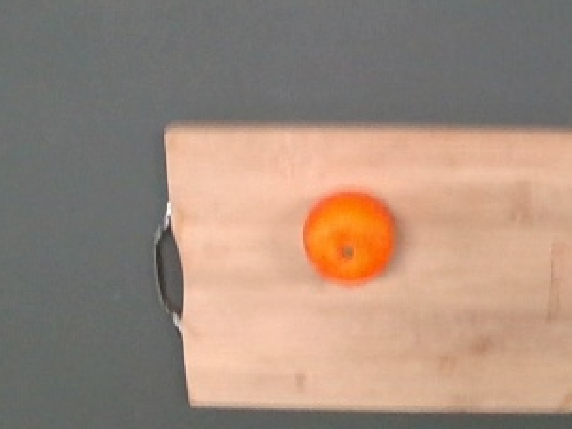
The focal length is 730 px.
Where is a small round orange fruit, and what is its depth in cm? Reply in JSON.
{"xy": [350, 224], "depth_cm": 51.5}
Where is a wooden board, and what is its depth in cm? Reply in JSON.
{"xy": [467, 326], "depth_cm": 59.6}
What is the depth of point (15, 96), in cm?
55.6
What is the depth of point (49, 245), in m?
0.593
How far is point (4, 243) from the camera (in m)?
0.594
